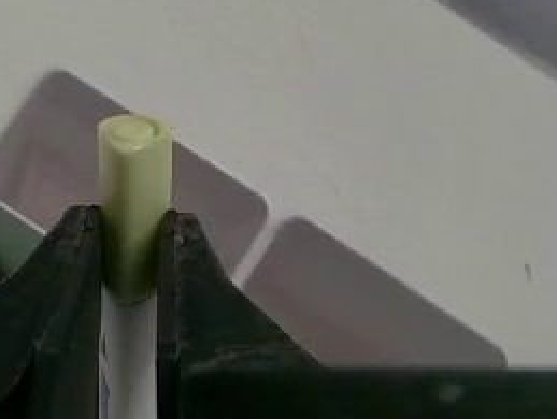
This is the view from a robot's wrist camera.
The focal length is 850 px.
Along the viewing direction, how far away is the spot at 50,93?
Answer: About 11.5 inches.
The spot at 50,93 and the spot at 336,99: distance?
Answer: About 10.3 inches.
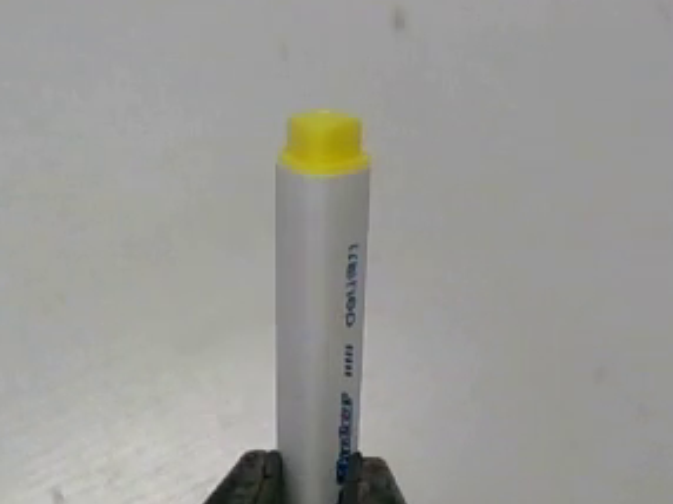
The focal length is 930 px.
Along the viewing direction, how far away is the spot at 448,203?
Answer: About 15.6 inches.
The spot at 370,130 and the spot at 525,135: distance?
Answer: About 2.7 inches.
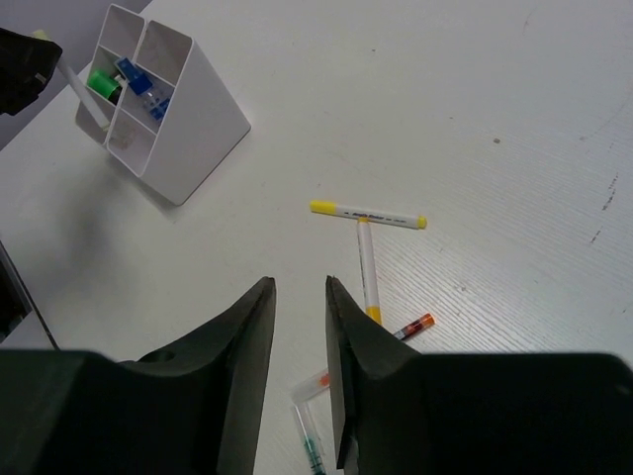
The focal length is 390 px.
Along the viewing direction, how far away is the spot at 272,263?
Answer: About 16.2 inches.
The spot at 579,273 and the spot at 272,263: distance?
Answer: About 11.0 inches.
